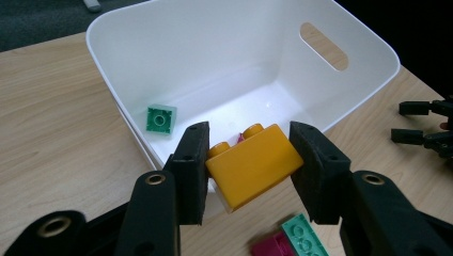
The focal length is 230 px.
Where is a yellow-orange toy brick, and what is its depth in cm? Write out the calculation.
Position in the image: (254, 164)
Edge pixels: (216, 183), (288, 140)
Span in pixels = √((288 − 216)² + (183 − 140)²) = 84 px
Physical span ≈ 3.3 cm
Distance = focal length × physical span / span in pixels = 230 × 3.3 / 84 = 9.0 cm
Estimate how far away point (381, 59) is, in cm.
24.4
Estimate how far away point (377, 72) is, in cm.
25.0
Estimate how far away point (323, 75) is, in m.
0.31
